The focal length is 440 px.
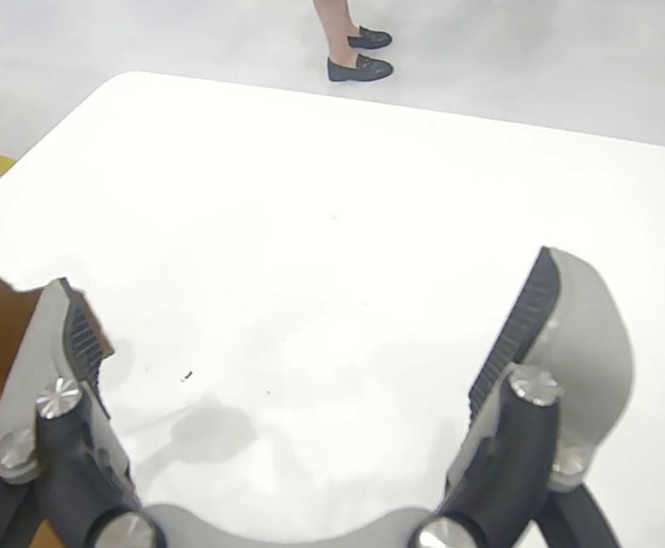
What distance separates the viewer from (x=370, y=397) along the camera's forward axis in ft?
1.140

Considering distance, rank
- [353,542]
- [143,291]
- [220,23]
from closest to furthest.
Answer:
[353,542]
[143,291]
[220,23]

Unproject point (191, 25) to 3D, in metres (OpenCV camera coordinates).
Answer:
(-0.711, -1.308, 2.154)

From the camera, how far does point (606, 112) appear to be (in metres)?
1.333

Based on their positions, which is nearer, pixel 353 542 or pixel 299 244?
pixel 353 542

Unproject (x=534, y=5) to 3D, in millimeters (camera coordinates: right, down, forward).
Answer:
(768, -1015, 1679)

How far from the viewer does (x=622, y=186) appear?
41.8 cm

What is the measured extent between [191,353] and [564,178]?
380 millimetres

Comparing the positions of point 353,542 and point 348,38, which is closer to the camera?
point 353,542

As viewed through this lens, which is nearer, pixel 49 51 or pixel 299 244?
pixel 299 244

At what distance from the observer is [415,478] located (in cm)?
31.3

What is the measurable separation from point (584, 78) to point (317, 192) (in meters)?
1.347

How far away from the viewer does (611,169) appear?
0.430m

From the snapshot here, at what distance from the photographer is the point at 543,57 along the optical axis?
1510 mm

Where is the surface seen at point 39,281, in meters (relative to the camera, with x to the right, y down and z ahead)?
(-0.330, 0.009, 0.463)

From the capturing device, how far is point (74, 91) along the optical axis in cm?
196.1

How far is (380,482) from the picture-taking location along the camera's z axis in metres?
0.314

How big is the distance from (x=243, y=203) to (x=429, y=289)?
0.221 meters

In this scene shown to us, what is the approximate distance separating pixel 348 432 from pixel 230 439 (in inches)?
3.59

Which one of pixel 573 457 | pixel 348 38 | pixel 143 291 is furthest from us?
pixel 348 38

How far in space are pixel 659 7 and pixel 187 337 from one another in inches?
77.06

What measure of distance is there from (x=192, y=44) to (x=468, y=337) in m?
2.183

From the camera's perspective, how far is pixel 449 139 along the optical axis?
0.486 metres
